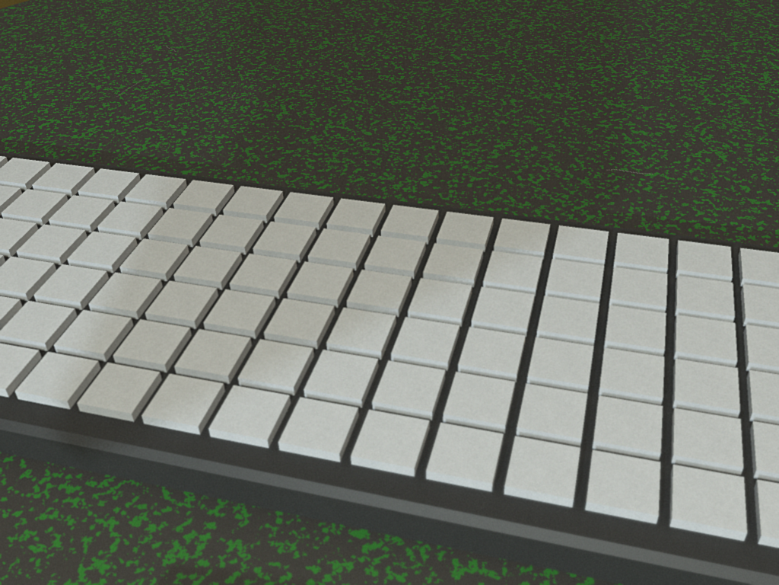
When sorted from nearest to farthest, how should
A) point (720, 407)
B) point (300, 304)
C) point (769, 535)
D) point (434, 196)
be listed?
point (769, 535) → point (720, 407) → point (300, 304) → point (434, 196)

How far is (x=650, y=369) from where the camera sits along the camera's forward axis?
232 millimetres

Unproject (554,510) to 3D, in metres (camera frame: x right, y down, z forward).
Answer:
(0.039, 0.051, 0.201)

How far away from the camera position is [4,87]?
1.384 ft

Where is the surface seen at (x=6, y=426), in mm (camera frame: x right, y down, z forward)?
(-101, 35, 229)

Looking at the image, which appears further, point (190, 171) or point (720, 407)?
point (190, 171)

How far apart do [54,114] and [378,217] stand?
192mm

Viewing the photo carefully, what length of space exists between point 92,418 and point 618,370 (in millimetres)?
141

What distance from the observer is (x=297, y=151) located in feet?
1.195

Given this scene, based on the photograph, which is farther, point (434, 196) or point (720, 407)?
point (434, 196)

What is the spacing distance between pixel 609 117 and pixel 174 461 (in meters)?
0.252

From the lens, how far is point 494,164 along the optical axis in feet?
1.152

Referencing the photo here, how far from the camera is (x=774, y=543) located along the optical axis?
0.191 metres

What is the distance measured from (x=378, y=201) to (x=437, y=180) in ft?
0.146

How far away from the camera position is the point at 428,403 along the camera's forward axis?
8.86 inches

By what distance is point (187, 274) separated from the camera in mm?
271

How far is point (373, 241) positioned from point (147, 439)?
0.103 metres

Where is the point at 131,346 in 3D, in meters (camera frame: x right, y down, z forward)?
(-0.073, 0.015, 0.246)

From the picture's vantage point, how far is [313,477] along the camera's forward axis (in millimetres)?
211

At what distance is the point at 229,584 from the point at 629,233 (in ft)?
0.554

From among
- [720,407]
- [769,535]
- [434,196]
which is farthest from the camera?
[434,196]

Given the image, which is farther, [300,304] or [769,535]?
[300,304]

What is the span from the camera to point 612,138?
0.365 m
